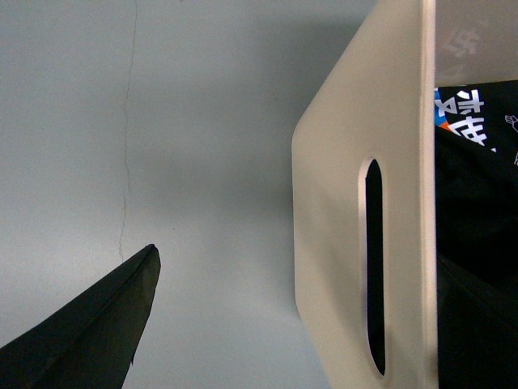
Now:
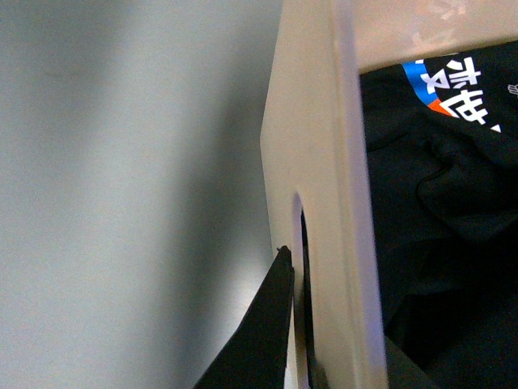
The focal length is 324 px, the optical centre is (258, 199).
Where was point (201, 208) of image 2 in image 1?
[242, 175]
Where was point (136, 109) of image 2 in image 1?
[177, 63]
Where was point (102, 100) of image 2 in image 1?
[139, 49]
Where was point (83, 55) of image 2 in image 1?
out of view
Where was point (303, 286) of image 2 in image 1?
on the gripper
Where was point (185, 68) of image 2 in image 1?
[233, 22]
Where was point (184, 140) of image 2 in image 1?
[228, 101]
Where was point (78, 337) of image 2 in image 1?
hidden
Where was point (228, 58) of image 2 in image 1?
[280, 16]
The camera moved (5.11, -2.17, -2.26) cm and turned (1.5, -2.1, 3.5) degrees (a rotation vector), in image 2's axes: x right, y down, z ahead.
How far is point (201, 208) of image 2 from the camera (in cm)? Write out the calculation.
Match in image 1: (242, 175)
Lens distortion: small
Corrected for the turn = (242, 175) rotated by (-1.5, 2.1, -3.5) degrees = (253, 184)
Disparity in x = 253 - 201 = 52 px
Pixels from centre = 253 - 258 = -5 px
Depth = (focal length · move right - pixels from centre · move ahead) / disparity = (324 · 5.11 - (-5) · (-2.26)) / 52 = (1655.64 - 11.3) / 52 = 1644.34 / 52 = 31.6 cm
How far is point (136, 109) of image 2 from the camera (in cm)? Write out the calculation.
Match in image 1: (177, 63)
Lens distortion: small
Corrected for the turn = (177, 63) rotated by (-1.5, 2.1, -3.5) degrees = (183, 79)
Disparity in x = 183 - 136 = 47 px
Pixels from centre = 183 - 258 = -75 px
Depth = (focal length · move right - pixels from centre · move ahead) / disparity = (324 · 5.11 - (-75) · (-2.26)) / 47 = (1655.64 - 169.5) / 47 = 1486.14 / 47 = 31.6 cm
